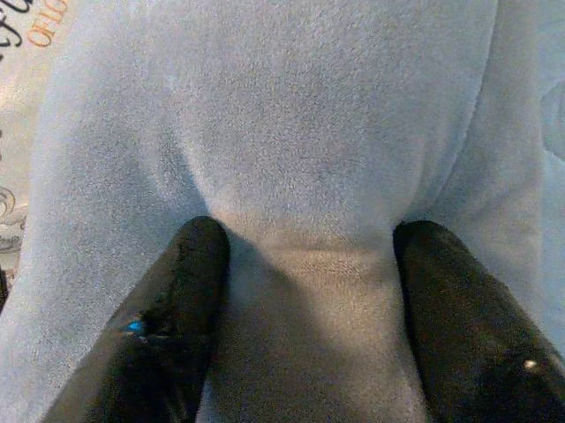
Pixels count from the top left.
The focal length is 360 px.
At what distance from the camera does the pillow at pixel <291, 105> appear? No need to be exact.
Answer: 3 inches.
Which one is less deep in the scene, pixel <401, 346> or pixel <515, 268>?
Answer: Pixel <401, 346>.
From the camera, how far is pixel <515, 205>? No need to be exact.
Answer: 4 inches.
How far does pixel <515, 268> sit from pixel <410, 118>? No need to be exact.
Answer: 2 inches.
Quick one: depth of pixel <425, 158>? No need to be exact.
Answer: 3 inches.
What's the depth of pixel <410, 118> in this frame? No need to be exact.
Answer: 3 inches.
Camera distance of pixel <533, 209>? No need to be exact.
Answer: 4 inches.
